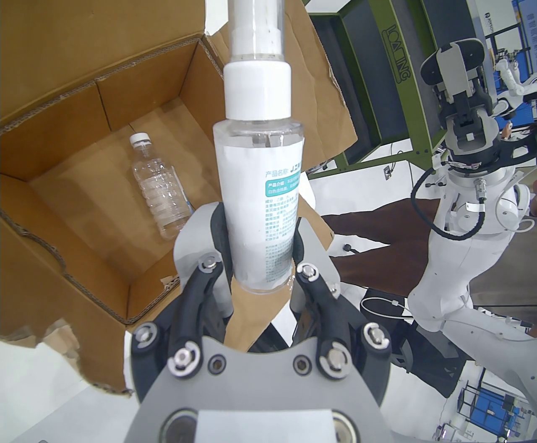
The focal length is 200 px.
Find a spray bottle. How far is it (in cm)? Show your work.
Pixel: (260, 188)
Endpoints: (215, 146), (303, 146)
Apparent span = 303 - 215 = 88 px
Physical span ≈ 3.7 cm
Distance from the camera = focal length · physical span / apparent span = 200 · 3.7 / 88 = 8.4 cm
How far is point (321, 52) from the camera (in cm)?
23.8
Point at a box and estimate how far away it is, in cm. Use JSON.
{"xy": [62, 104], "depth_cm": 19.1}
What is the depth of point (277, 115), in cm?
7.7
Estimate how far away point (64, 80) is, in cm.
17.5
